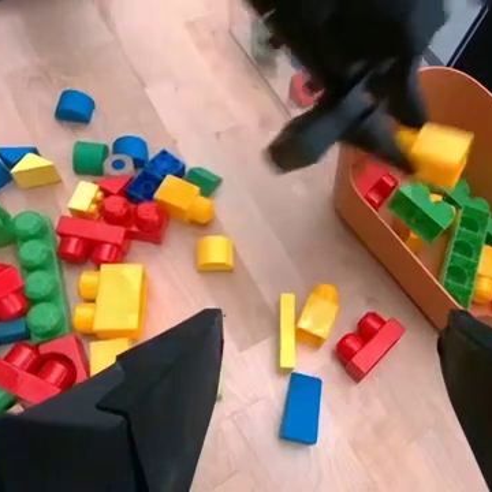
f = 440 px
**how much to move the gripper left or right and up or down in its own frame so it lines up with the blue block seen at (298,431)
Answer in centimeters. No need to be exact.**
1 to the left, then 22 down

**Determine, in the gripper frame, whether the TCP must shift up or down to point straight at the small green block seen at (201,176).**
down

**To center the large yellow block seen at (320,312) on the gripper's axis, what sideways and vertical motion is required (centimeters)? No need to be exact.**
1 to the right, then 15 down

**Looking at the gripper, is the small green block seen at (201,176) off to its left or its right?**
left

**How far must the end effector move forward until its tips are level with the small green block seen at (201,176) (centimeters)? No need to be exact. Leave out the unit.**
38

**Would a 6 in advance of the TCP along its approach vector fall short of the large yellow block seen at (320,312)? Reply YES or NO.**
YES.

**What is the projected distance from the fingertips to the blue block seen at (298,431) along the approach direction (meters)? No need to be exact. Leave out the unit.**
0.20

